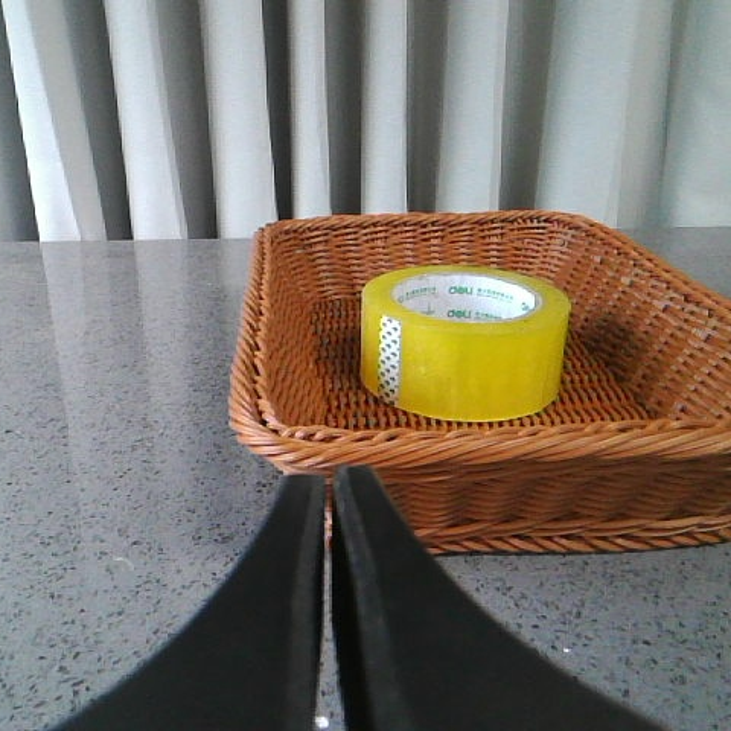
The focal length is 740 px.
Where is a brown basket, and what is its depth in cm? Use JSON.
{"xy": [695, 442], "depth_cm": 26.0}
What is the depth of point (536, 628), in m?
0.27
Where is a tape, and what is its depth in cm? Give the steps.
Location: (460, 341)
Edge pixels: (361, 337), (562, 349)
Apparent size = √((562 - 361)² + (349 - 337)²) = 201 px
True size ≈ 10.5 cm
Depth = focal length × true size / apparent size = 740 × 10.5 / 201 = 38.7 cm
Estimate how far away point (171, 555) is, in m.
0.30
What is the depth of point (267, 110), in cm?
72.8
